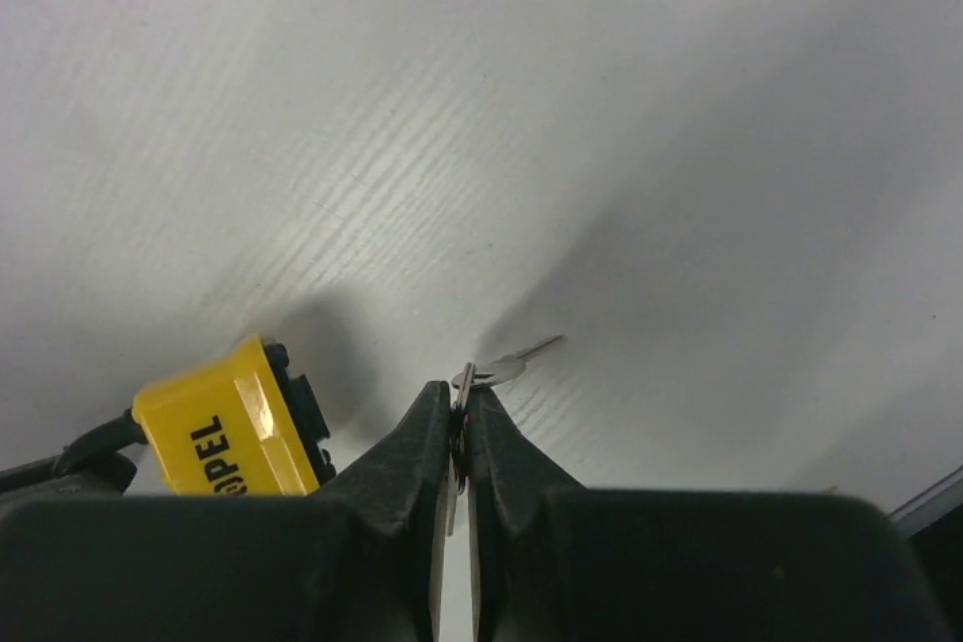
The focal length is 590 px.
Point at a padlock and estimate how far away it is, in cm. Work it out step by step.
Position in the image: (230, 424)
Opposite edges: (162, 471), (315, 398)
Size in pixels = sqrt((315 - 162)**2 + (471 - 398)**2) = 170 px
Real size ~ 4.1 cm
Depth = focal length * real size / size in pixels = 590 * 4.1 / 170 = 14.2 cm
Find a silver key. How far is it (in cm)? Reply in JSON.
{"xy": [511, 364], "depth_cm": 17.1}
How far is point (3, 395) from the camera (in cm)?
20.3
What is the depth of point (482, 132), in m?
0.154
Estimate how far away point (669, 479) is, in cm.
17.8
